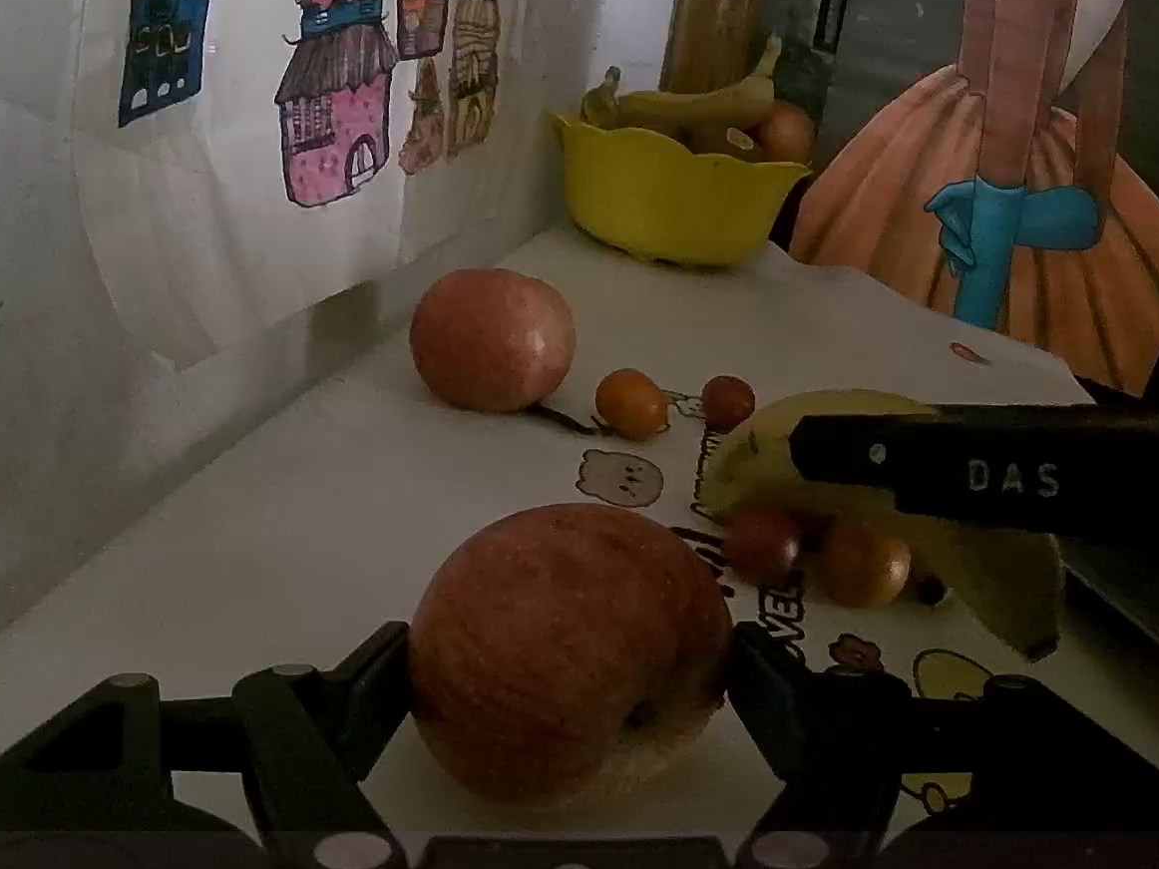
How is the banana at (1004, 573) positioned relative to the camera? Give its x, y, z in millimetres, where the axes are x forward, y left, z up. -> 165, -110, -30
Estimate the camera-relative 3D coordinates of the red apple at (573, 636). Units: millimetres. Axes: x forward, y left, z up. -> 116, 0, -29
